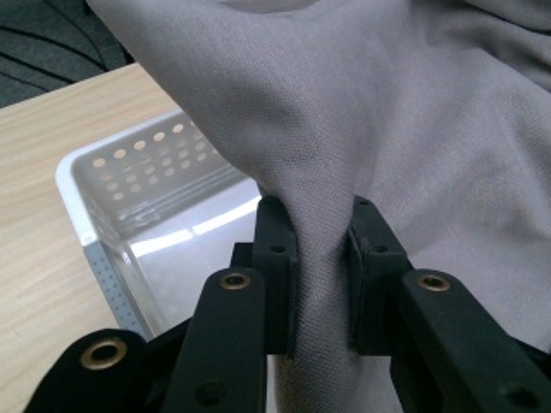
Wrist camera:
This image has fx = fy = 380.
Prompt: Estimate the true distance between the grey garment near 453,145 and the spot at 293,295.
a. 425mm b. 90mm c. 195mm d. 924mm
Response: b

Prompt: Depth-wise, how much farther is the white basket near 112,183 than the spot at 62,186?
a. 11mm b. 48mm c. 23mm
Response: b

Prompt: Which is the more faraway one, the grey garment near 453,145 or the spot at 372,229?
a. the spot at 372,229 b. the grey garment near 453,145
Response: b

